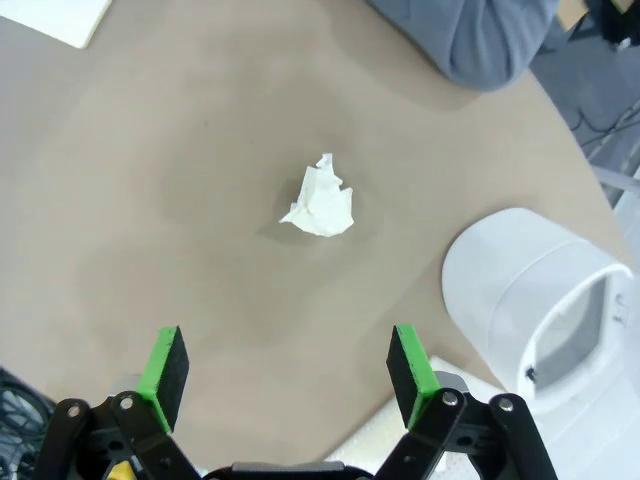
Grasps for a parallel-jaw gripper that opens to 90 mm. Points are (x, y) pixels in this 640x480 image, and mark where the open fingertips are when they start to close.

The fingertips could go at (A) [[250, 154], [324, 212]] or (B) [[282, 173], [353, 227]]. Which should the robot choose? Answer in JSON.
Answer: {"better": "B", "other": "finger_hits_object"}

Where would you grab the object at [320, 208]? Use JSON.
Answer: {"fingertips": [[277, 226], [354, 173]]}

